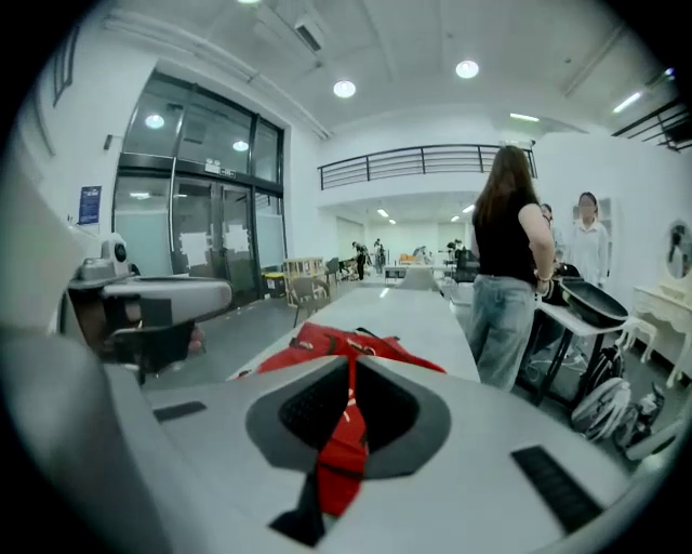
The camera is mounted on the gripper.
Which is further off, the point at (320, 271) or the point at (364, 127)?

the point at (364, 127)

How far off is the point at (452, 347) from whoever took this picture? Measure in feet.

approximately 1.5 ft

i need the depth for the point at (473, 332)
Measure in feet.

approximately 2.5 ft

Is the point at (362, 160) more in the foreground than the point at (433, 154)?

no

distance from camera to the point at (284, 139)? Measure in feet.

approximately 11.1 ft

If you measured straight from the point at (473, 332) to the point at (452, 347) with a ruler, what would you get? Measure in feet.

approximately 1.5 ft

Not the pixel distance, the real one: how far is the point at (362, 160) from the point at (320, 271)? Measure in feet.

approximately 11.1 ft

